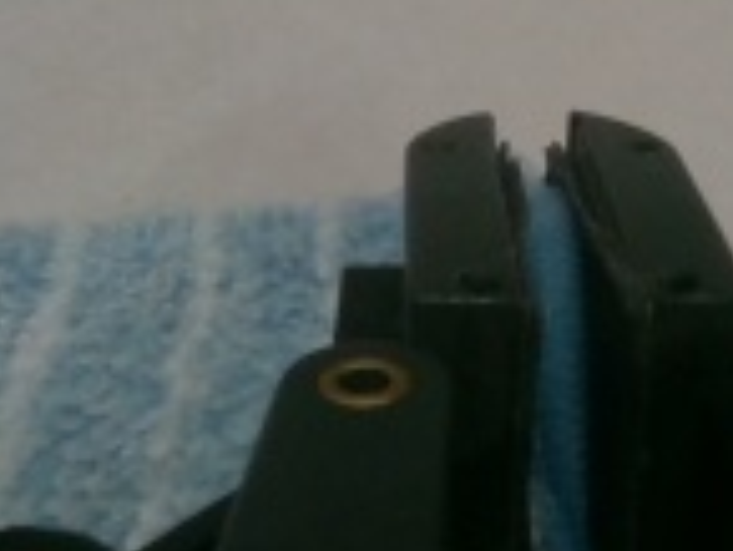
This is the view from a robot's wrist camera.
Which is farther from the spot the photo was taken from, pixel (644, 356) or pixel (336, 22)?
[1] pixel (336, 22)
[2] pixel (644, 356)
[1]
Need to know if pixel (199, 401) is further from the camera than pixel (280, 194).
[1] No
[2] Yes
[1]
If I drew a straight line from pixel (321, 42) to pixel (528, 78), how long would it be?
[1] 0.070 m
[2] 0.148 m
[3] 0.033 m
[3]
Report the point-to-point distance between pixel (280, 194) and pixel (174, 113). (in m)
0.021 m
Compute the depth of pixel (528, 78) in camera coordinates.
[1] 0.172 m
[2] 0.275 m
[1]
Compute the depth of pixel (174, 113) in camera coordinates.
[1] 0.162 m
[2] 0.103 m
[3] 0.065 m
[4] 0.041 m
[1]
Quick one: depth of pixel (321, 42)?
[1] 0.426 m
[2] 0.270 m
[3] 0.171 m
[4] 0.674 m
[3]
